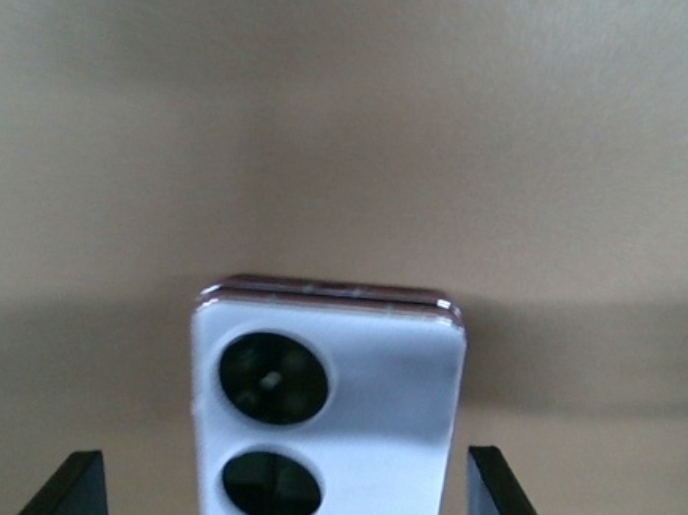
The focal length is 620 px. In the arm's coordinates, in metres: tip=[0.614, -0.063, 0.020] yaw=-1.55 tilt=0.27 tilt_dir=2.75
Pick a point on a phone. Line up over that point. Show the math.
Phone: pixel (327, 423)
Where the gripper would land: (297, 413)
Offset right in the image ~ 0.009 m
Offset up in the image ~ -0.004 m
Image right, in the arm's axes = (cos(yaw), sin(yaw)) = (cos(-1.55), sin(-1.55)) = (0.021, -1.000)
Image up, in the arm's axes = (-sin(yaw), cos(yaw)) = (1.000, 0.021)
Move = offset right * image right + offset up * image up = 0.009 * (0.021, -1.000) + (-0.004) * (1.000, 0.021) = (-0.004, -0.009) m
New position = tip + move = (0.614, -0.063) + (-0.004, -0.009) = (0.610, -0.072) m
Length of the move = sqrt((-0.004)**2 + (-0.009)**2) = 0.010 m
Lined up already (within 0.02 m)? 0.010 < 0.02, so yes
